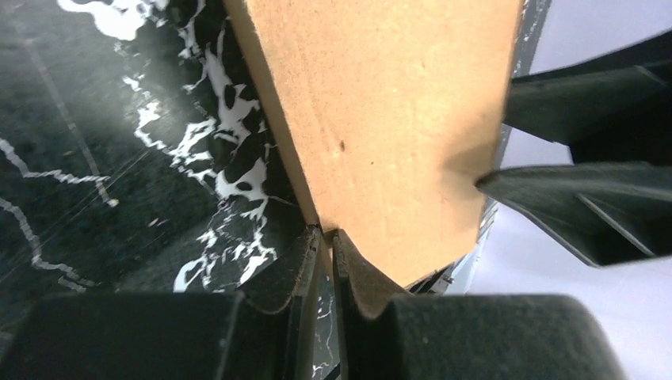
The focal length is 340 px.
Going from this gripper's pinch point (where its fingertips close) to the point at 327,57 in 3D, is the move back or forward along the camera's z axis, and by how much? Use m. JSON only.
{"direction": "back", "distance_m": 0.051}

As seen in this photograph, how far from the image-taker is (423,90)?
0.402 ft

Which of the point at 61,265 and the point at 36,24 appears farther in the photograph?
the point at 61,265

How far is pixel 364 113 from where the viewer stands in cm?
11.6

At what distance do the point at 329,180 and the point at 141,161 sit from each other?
67mm

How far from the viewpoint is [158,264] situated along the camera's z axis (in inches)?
5.57

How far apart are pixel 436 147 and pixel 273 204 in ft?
0.286

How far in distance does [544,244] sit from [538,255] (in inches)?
1.10

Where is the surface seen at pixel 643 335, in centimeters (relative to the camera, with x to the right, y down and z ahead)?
(53.4, 24.2, 57.8)

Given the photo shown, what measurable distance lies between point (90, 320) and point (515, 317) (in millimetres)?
40

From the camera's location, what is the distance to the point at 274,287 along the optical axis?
8.1cm

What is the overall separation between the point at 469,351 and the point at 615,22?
58.8 cm

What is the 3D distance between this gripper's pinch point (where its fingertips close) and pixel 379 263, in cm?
3.8

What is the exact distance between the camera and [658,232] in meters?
0.147

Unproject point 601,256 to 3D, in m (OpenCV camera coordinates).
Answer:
(0.132, 0.030, 0.164)

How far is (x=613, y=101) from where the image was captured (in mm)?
158

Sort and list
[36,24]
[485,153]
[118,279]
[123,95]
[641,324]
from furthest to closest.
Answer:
[641,324] → [485,153] → [118,279] → [123,95] → [36,24]

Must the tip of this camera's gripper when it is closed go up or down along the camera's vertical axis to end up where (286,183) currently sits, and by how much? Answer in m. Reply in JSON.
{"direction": "up", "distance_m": 0.023}

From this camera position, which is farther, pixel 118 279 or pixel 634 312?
pixel 634 312

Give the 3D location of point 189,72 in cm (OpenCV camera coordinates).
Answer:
(-5.0, -4.3, 12.2)

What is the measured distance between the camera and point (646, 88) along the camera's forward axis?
0.148 m

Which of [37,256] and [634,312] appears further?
[634,312]

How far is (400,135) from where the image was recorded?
0.129 m

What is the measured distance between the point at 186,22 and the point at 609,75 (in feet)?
0.561

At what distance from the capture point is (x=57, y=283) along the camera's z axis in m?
0.114

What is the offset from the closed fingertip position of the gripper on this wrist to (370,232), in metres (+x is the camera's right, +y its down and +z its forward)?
(0.021, 0.000, 0.004)

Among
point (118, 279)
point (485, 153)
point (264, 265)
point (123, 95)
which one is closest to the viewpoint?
point (123, 95)
